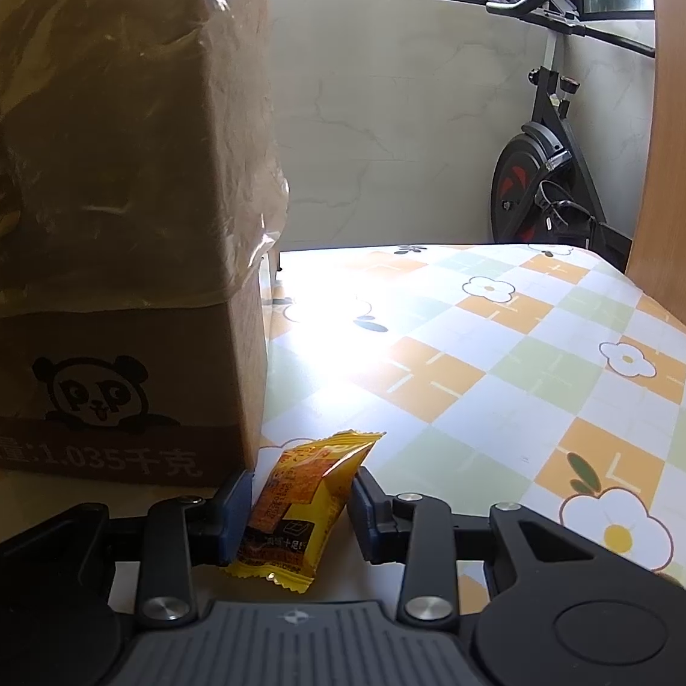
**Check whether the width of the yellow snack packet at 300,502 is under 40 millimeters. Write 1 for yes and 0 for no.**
1

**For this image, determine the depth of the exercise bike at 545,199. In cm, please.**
69.8 centimeters.

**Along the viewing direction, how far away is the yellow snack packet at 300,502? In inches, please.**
4.7 inches.

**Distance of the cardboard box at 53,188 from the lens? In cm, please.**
10.0 centimeters.

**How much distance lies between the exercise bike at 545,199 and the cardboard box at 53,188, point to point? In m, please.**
0.843 meters.

